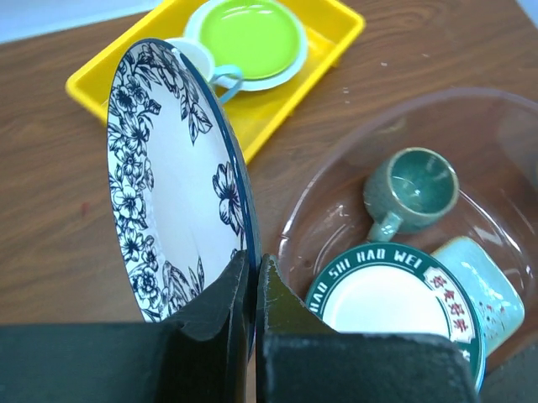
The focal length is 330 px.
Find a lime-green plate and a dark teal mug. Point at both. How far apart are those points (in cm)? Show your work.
Lime-green plate: pixel (247, 34), depth ≈ 49.1 cm
Dark teal mug: pixel (412, 191), depth ≈ 47.2 cm
Gap across the image ≈ 33.8 cm
Depth gap = 49.1 - 47.2 = 1.9 cm
Straight-line distance = √(gap across the image² + depth gap²) = √(33.8² + 1.9²) = 33.9 cm
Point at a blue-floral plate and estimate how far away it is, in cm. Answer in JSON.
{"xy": [181, 196], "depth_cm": 22.4}
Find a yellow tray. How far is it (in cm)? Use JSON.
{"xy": [333, 25], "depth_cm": 52.9}
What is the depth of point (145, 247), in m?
0.25
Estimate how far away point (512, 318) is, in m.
0.43
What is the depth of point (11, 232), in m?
0.41
